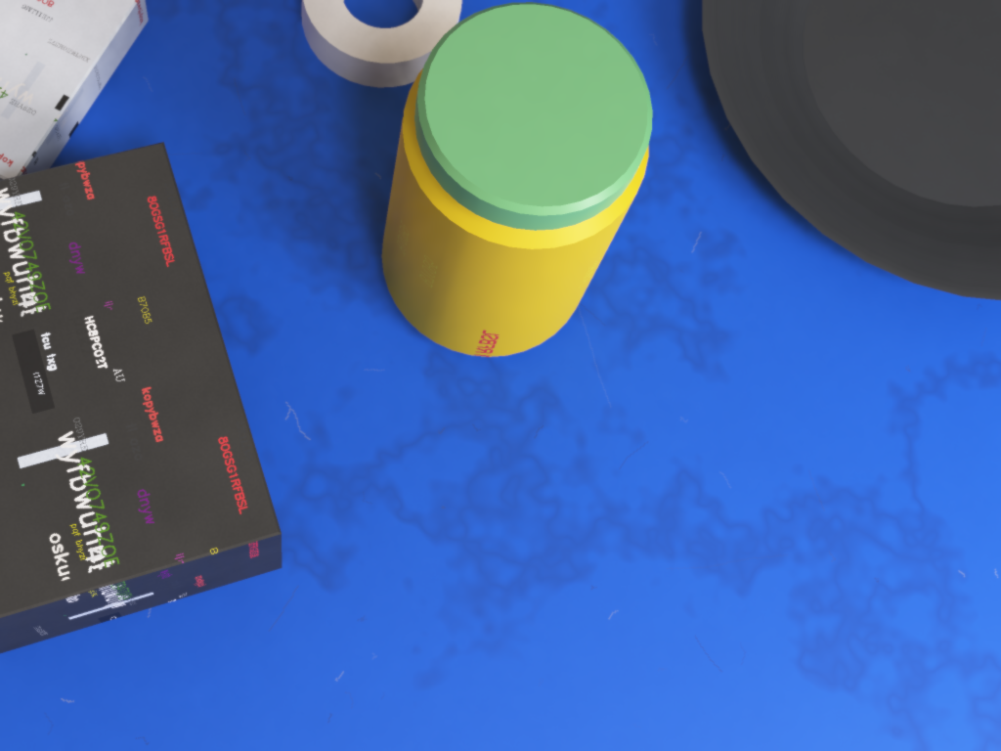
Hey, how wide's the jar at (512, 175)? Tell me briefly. 2.9 inches
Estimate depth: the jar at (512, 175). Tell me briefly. Somewhere near 17.4 inches.
